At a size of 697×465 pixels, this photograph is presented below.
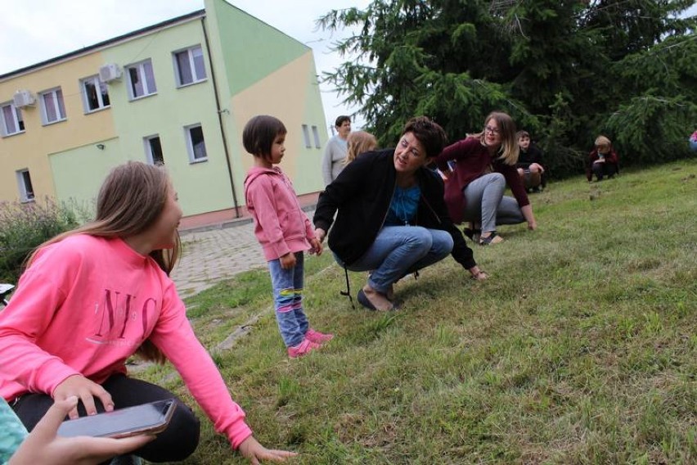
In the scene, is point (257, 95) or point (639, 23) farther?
point (257, 95)

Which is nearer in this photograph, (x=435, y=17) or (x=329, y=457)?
(x=329, y=457)

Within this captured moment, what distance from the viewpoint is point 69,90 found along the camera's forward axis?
18531 mm

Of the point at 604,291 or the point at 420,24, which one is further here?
the point at 420,24

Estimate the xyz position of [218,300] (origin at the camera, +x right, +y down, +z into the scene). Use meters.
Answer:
(-1.39, 0.73, 5.50)

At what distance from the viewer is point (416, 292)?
3.69m

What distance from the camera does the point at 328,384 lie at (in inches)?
94.5

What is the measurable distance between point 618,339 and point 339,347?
54.6 inches

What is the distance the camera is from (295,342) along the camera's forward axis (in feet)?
9.84

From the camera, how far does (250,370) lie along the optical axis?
2.85 m

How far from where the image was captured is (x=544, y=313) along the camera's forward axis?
8.79 ft

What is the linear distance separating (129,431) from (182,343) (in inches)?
35.2

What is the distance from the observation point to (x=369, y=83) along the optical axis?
11.0m

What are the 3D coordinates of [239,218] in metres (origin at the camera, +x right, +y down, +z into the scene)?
(-3.61, -0.45, 17.05)

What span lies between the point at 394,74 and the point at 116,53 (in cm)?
1162

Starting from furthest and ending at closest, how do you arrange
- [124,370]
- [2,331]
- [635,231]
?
[635,231] > [124,370] > [2,331]

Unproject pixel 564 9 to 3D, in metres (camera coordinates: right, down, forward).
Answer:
(4.49, -4.63, 10.70)

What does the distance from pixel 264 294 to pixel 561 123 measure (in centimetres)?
755

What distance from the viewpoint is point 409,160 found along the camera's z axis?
10.9 feet

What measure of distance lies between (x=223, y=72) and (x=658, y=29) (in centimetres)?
1213

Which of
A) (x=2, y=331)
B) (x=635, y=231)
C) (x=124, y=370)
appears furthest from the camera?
(x=635, y=231)

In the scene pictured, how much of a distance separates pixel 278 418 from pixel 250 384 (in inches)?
18.0

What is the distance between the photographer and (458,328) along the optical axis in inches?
107
